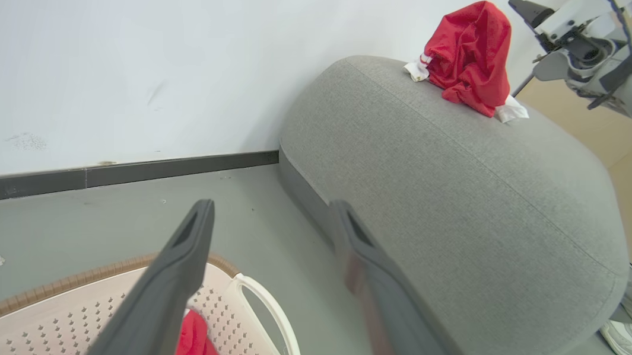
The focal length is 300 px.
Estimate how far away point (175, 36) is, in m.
0.41
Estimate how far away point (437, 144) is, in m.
0.40
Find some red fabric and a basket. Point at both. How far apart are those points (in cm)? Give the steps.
Red fabric: pixel (468, 44), depth ≈ 42.3 cm
Basket: pixel (14, 343), depth ≈ 24.1 cm
Difference across the image ≈ 60.8 cm
Depth difference = 42.3 - 24.1 = 18.2 cm
Distance = √(difference across the image² + depth difference²) = √(60.8² + 18.2²) = 63.5 cm
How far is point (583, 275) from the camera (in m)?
0.31
